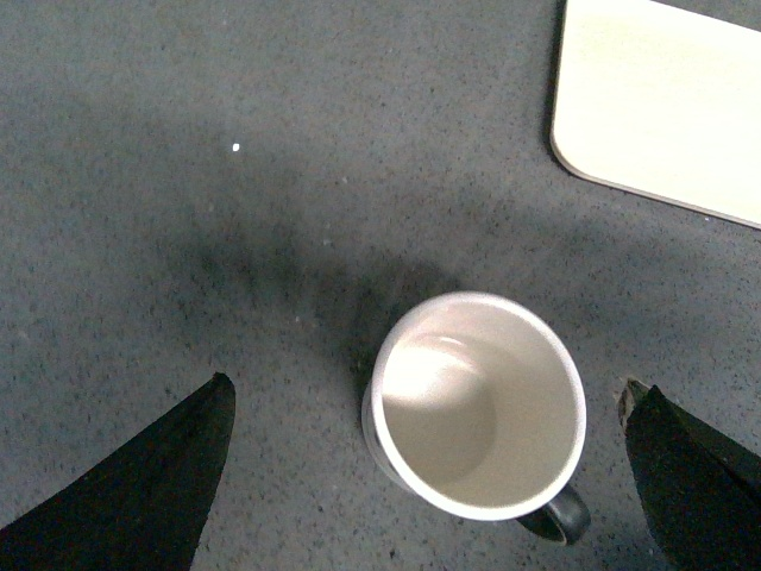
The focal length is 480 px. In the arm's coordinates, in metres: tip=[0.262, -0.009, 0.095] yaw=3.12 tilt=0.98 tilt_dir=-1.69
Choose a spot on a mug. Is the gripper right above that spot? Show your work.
Mug: at (473, 409)
Going straight down, the gripper lands at: (345, 468)
Error right in the picture ≈ 0.072 m
Error up in the picture ≈ 0.034 m
Picture right, in the arm's axes = (cos(yaw), sin(yaw)) = (cos(3.12), sin(3.12)) = (-1.000, 0.022)
Picture up, in the arm's axes = (-sin(yaw), cos(yaw)) = (-0.022, -1.000)
Move = error right × picture right + error up × picture up = 0.072 × (-1.000, 0.022) + 0.034 × (-0.022, -1.000) = (-0.073, -0.032) m
Goal = tip + move = (0.262, -0.009) + (-0.073, -0.032) = (0.189, -0.041) m
Distance to move = √((-0.073)² + (-0.032)²) = 0.080 m
Lined up (within 0.02 m)? 0.080 ≥ 0.02, so no
